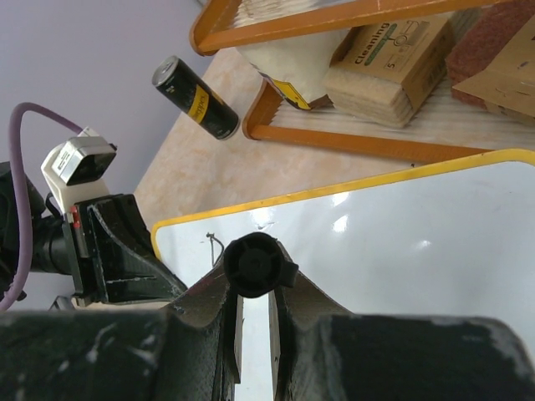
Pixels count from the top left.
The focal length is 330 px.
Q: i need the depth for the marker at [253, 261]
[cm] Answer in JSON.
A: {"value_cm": 9.4}
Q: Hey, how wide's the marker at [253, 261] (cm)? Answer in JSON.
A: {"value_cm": 1.8}
